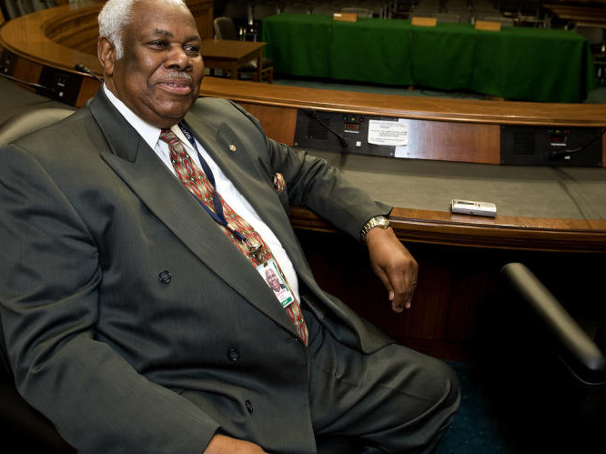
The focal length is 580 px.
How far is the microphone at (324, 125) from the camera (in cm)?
188.0
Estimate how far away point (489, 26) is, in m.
5.898
